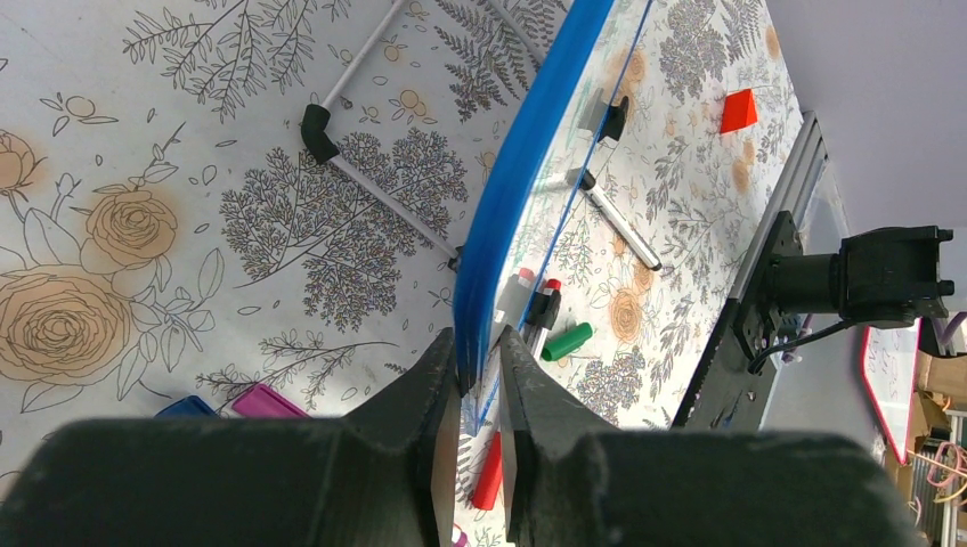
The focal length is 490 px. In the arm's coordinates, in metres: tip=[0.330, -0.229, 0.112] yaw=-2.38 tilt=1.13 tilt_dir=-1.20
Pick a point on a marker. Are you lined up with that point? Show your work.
Marker: at (588, 185)
Where the gripper would land if lowered vertically: (341, 338)
Gap right in the image ~ 0.169 m
Gap up in the image ~ 0.106 m
Image right, in the arm's axes = (cos(yaw), sin(yaw)) = (cos(-2.38), sin(-2.38)) = (-0.724, -0.690)
Image up, in the arm's axes = (-sin(yaw), cos(yaw)) = (0.690, -0.724)
Move = gap right * image right + gap up * image up = 0.169 * (-0.724, -0.690) + 0.106 * (0.690, -0.724) = (-0.049, -0.193) m
Target = tip + move = (0.330, -0.229) + (-0.049, -0.193) = (0.281, -0.422) m
Length of the move = sqrt((-0.049)**2 + (-0.193)**2) = 0.199 m
Lined up (within 0.02 m)? 0.199 >= 0.02, so no
